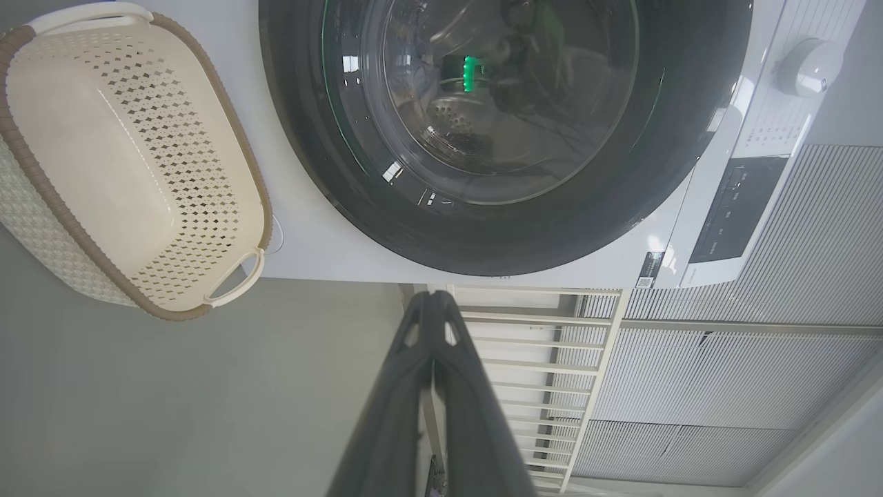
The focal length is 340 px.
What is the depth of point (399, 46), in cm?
37.2
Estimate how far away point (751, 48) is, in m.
0.29
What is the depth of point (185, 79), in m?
0.36
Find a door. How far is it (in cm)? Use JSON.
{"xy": [331, 172], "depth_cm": 38.4}
